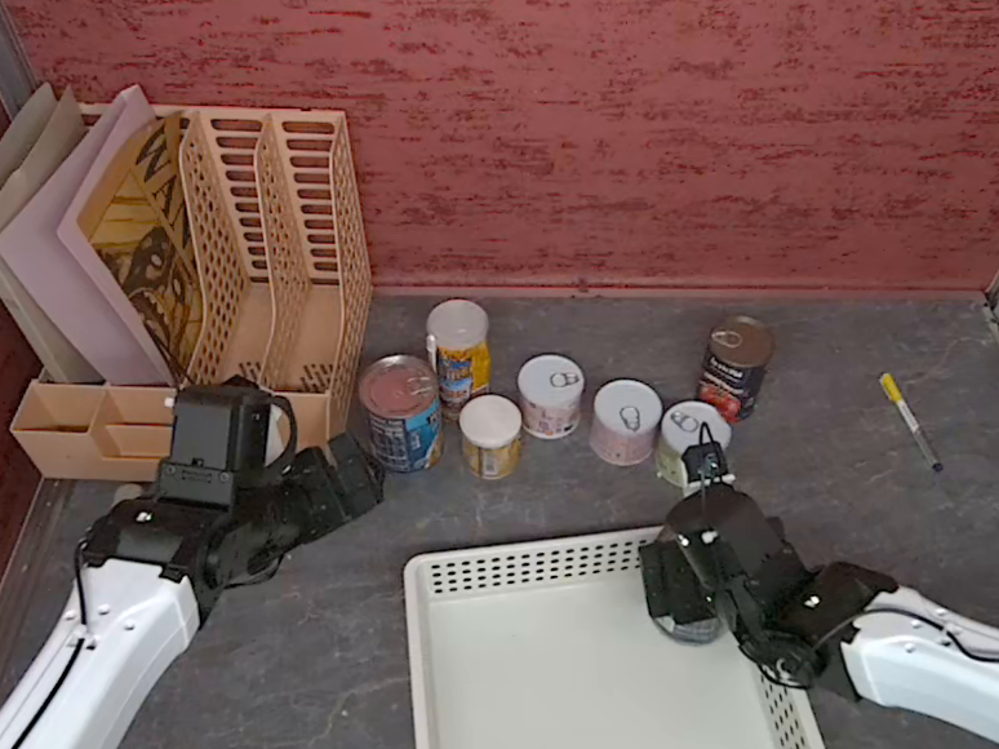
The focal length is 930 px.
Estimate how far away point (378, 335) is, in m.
1.188
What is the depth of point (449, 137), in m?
1.077
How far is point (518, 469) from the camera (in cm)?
105.2
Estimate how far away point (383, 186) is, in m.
1.131
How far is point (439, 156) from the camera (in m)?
1.102
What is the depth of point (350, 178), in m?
1.087
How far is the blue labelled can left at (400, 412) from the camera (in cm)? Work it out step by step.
Opposite edges: (393, 351), (408, 473)
Real size ~ 13.3 cm
Apparent size = sqrt((408 - 393)**2 + (473 - 351)**2) = 123 px
Depth = focal length * real size / apparent size = 930 * 13.3 / 123 = 100.6 cm
